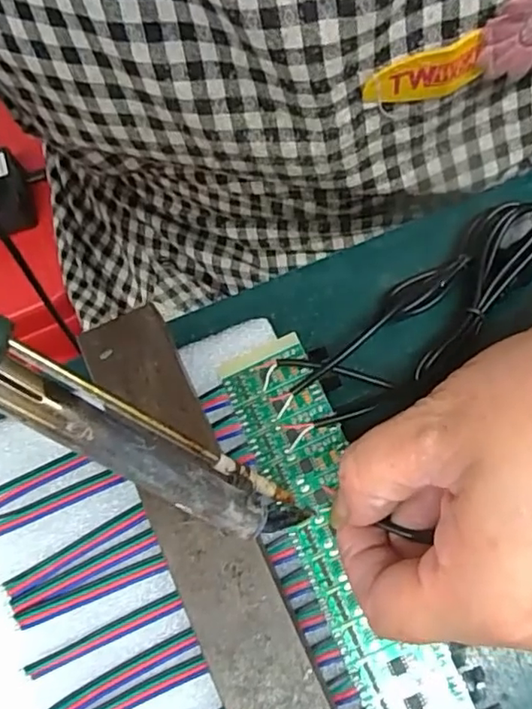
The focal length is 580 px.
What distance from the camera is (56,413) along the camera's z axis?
0.145m

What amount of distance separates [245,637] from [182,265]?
0.666ft

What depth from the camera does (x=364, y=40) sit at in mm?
165

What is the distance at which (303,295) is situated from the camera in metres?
0.241

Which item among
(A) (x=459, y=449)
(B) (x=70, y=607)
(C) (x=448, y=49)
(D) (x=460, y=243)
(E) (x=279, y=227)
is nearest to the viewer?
(A) (x=459, y=449)

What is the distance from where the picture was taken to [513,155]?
21.9 cm

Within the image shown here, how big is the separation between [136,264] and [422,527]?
0.752ft

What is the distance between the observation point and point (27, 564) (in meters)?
0.202

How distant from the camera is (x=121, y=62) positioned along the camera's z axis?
0.186 metres

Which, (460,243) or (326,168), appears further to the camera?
(460,243)

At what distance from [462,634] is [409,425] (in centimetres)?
5.4

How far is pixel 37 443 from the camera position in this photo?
8.51 inches

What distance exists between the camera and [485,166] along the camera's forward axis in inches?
8.68

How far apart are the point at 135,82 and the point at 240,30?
0.042 meters

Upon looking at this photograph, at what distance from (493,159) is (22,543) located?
22.1cm

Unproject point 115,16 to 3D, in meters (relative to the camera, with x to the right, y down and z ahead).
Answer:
(-0.041, -0.093, 0.174)

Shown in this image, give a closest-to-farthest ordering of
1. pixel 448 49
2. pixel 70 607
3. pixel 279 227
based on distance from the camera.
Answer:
1. pixel 448 49
2. pixel 70 607
3. pixel 279 227

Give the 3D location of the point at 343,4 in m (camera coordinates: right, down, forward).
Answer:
(0.020, -0.088, 0.155)

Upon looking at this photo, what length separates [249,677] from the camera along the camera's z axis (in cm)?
16.7

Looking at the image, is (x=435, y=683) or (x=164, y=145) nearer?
(x=435, y=683)

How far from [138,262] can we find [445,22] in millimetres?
212

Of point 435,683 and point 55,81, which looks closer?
point 435,683

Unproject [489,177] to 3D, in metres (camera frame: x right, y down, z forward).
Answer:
(0.086, -0.066, 0.223)
